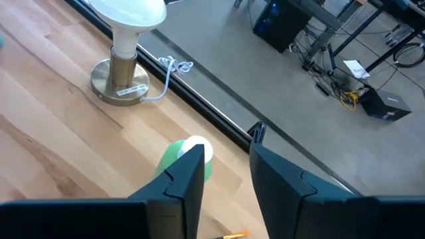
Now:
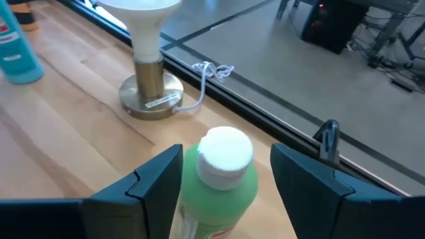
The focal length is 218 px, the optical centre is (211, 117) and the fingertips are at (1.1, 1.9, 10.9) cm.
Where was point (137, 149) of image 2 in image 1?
[108, 130]
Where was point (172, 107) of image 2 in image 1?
[140, 97]
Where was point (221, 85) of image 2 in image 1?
[182, 81]
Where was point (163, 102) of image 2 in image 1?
[132, 91]
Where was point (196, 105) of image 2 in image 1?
[160, 97]
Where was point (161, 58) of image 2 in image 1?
[136, 55]
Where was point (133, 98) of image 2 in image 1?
[104, 85]
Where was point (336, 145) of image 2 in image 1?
[262, 140]
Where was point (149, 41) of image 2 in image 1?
[128, 42]
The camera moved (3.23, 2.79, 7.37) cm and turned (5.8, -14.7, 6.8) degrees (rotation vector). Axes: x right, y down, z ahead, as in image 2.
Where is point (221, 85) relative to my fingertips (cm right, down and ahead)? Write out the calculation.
Match in image 1: (182, 81)
Lens distortion: small
Corrected for the turn = (182, 81) rotated by (-5.8, 14.7, -6.8) degrees = (235, 104)
Parallax in y = 104 − 85 = 19 px
Pixels from centre = 104 − 117 = -13 px
Depth = (focal length × move down − pixels from centre × move ahead) / parallax = (218 × 2.79 − (-13) × 7.37) / 19 = (608.22 − (-95.81)) / 19 = 704.03 / 19 = 37.1 cm
Right of the camera = (x − centre x) × depth / focal length = (221 − 211) × 37.1 / 218 = 1.7 cm
Down from the camera = (y − centre y) × depth / focal length = (85 − 117) × 37.1 / 218 = -5.4 cm
From the fingertips = (right, down, depth) − fingertips = (1.7, -5.4, 37.1) − (1.1, 1.9, 10.9) = (0.6, -7.3, 26.2) cm
Between the fingers? no
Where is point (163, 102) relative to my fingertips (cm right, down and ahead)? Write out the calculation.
Match in image 1: (132, 91)
Lens distortion: small
Corrected for the turn = (132, 91) rotated by (-5.8, 14.7, -6.8) degrees = (190, 120)
Parallax in x = 190 − 163 = 27 px
Pixels from centre = 190 − 211 = -21 px
Depth = (focal length × move right − pixels from centre × move ahead) / parallax = (218 × 3.23 − (-21) × 7.37) / 27 = (704.14 − (-154.77)) / 27 = 858.91 / 27 = 31.8 cm
Right of the camera = (x − centre x) × depth / focal length = (163 − 211) × 31.8 / 218 = -7.0 cm
Down from the camera = (y − centre y) × depth / focal length = (102 − 117) × 31.8 / 218 = -2.2 cm
From the fingertips = (right, down, depth) − fingertips = (-7.0, -2.2, 31.8) − (1.1, 1.9, 10.9) = (-8.1, -4.1, 20.9) cm
Between the fingers? no
